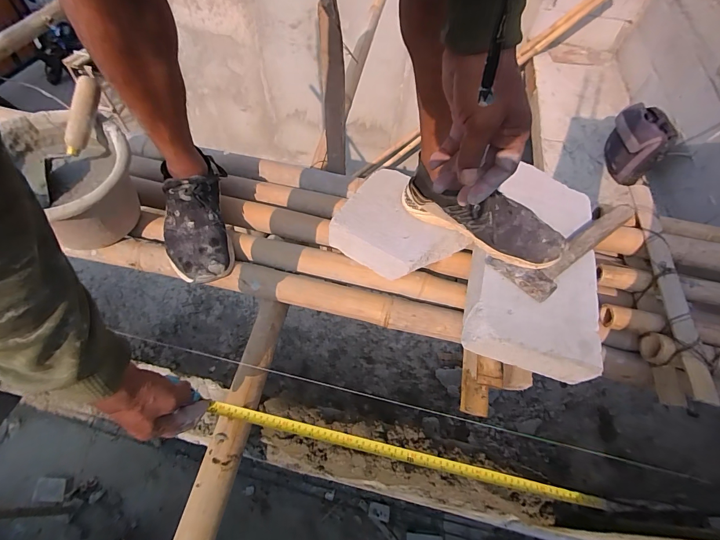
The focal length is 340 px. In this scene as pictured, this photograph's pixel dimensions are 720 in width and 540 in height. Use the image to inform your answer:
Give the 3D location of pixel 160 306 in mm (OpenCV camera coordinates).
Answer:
(-798, 145, 1367)

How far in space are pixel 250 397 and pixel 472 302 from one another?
415 millimetres

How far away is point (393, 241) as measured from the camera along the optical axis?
2.003 feet

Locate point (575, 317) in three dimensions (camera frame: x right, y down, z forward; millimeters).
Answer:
(346, 77, 548)

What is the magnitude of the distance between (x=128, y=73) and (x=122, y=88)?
0.085 feet

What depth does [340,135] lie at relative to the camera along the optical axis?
2.560 feet

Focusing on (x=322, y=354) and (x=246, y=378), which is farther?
(x=322, y=354)

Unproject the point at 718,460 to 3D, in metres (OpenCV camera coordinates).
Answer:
(1.198, 0.638, 1.143)

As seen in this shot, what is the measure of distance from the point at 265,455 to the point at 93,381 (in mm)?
387

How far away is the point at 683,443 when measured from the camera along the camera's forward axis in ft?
4.030

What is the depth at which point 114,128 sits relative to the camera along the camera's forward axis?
0.592 m

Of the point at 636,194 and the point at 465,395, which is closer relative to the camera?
the point at 465,395

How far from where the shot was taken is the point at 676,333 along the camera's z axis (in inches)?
22.51

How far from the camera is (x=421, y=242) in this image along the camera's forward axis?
613 millimetres

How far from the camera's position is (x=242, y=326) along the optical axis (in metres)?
1.357

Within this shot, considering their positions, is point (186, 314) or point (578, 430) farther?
point (186, 314)

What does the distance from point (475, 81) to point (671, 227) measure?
66.5 centimetres

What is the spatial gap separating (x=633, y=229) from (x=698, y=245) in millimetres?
135

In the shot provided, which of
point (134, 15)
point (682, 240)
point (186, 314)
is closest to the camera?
point (134, 15)

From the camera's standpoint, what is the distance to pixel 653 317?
0.601 meters

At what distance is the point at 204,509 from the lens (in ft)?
1.648

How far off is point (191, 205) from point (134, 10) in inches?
11.43

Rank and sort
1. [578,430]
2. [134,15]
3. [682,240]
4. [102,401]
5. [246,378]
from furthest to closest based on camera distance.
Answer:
[578,430] → [682,240] → [246,378] → [134,15] → [102,401]
